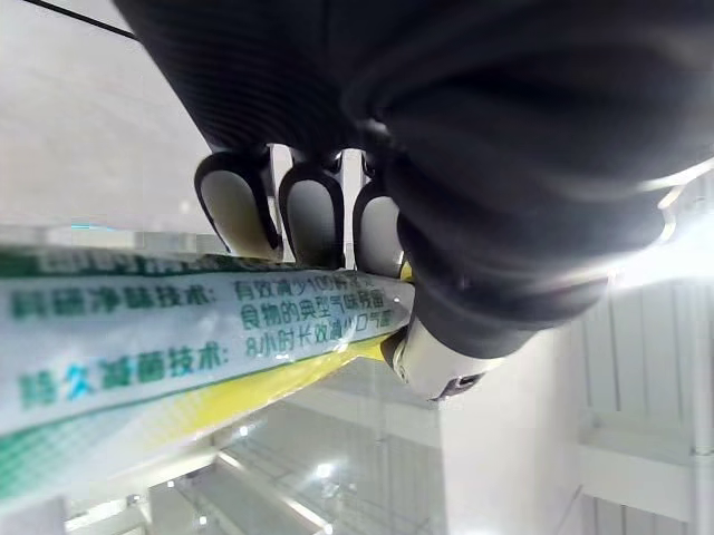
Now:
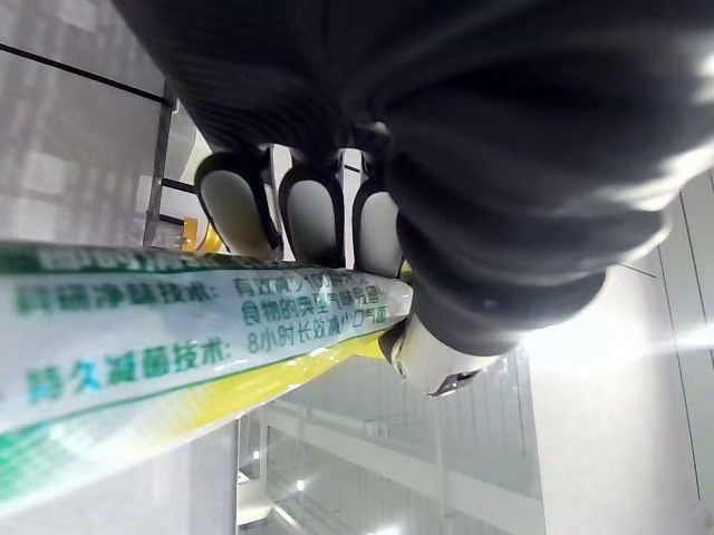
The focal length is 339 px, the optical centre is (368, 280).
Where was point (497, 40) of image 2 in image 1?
on the gripper
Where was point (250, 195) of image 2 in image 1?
on the gripper
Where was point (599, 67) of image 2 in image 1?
on the gripper
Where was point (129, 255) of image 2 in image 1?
on the gripper
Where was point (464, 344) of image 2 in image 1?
on the gripper
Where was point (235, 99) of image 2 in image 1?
on the gripper
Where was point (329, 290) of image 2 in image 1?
moved
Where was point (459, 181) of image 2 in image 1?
on the gripper
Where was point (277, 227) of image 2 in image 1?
on the gripper
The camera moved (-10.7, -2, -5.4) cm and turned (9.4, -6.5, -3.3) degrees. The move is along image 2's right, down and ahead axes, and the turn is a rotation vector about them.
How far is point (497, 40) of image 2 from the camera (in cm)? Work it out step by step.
In image 1: it moves with the camera, so can't triangulate
Depth by eye ≈ 5.1 cm
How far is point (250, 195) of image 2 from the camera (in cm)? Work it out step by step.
In image 1: it moves with the camera, so can't triangulate
Depth by eye ≈ 9.4 cm
